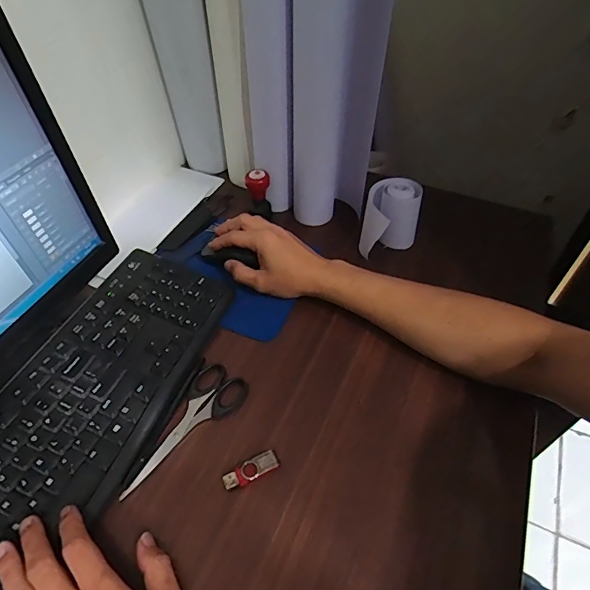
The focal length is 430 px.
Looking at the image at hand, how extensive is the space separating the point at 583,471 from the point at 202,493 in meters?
1.15

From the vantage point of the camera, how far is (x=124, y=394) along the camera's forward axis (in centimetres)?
43.2

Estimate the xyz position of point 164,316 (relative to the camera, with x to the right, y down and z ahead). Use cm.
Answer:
(-15.3, 2.5, 50.0)

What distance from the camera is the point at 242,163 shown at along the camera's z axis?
678mm

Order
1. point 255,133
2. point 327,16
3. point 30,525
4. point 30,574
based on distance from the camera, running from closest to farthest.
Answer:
point 30,574 < point 30,525 < point 327,16 < point 255,133

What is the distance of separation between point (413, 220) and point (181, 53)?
1.302 feet

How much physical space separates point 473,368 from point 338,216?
316mm

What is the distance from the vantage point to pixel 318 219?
2.149 ft

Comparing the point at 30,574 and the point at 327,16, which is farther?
the point at 327,16

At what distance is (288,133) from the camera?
57.4 centimetres

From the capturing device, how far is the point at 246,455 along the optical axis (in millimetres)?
414

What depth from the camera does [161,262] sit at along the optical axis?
551 millimetres

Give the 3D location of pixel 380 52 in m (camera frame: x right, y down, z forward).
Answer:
(0.092, -0.261, 0.458)

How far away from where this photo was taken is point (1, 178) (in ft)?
1.16

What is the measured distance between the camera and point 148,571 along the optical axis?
13.08 inches

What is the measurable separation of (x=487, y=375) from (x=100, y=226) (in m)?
0.44

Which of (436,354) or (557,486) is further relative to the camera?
(557,486)

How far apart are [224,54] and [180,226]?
0.24 metres

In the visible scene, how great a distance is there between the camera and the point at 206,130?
68.2 cm

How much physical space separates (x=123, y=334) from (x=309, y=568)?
302mm

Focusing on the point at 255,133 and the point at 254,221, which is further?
the point at 255,133

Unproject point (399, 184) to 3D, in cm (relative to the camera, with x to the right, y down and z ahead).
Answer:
(14.1, -14.8, 57.3)

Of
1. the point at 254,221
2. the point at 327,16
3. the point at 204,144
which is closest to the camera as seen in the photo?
the point at 327,16
